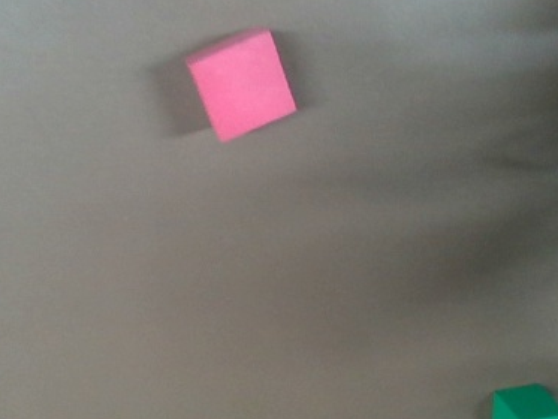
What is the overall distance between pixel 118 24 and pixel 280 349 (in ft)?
1.059

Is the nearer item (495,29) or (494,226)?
(495,29)

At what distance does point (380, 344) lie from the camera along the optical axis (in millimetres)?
574

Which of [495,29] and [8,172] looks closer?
[8,172]

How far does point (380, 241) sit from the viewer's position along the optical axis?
537 mm

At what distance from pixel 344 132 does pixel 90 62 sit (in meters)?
0.213

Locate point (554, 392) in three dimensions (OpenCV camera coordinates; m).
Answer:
(0.290, 0.195, 0.637)

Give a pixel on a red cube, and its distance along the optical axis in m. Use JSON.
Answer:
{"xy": [244, 84], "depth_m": 0.410}

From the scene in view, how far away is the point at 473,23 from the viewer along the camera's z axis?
48.9 cm

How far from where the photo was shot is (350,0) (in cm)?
46.3

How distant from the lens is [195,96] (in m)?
0.462

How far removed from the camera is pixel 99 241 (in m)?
0.484

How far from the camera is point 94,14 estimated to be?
428mm

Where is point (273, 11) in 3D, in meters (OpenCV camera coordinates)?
(-0.006, -0.151, 0.454)

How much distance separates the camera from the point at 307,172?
0.502 meters

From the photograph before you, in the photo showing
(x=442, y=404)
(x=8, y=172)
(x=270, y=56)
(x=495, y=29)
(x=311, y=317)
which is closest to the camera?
(x=270, y=56)

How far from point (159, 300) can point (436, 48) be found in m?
0.315

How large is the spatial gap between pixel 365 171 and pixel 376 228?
0.180 ft
